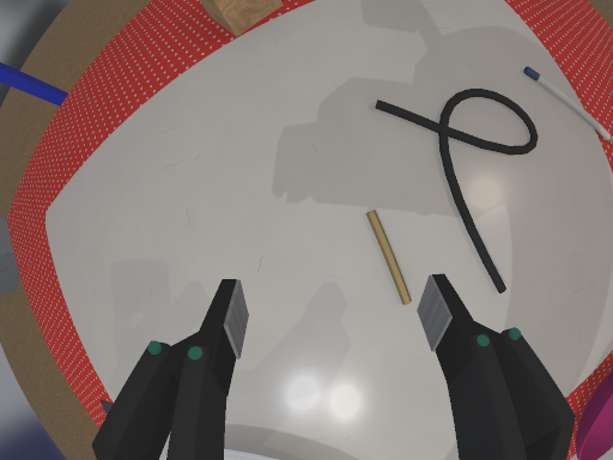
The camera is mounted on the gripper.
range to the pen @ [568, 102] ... 14cm
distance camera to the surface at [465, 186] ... 16cm
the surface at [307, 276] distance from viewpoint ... 18cm
